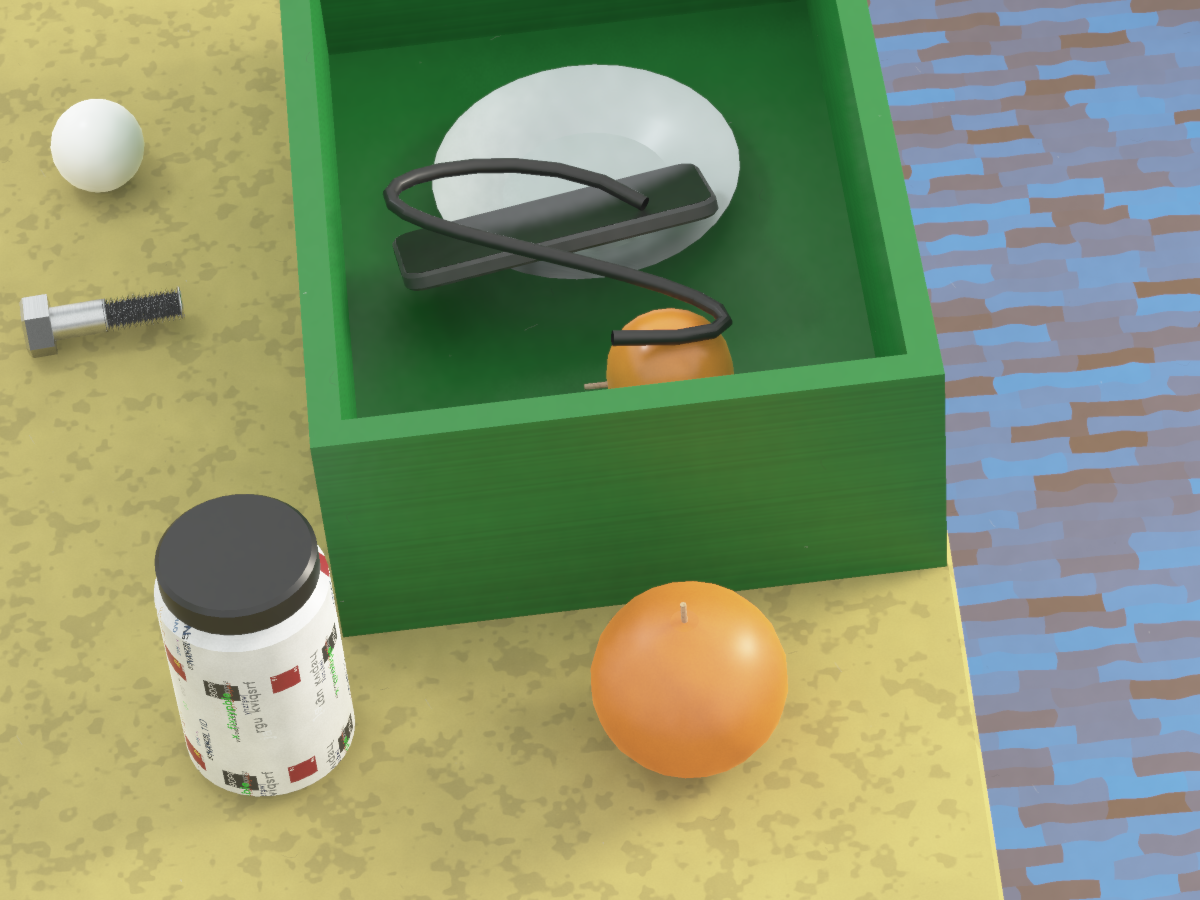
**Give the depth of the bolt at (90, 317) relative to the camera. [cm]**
194

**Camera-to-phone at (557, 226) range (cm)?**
191

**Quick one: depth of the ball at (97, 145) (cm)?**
199

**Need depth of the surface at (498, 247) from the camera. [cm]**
187

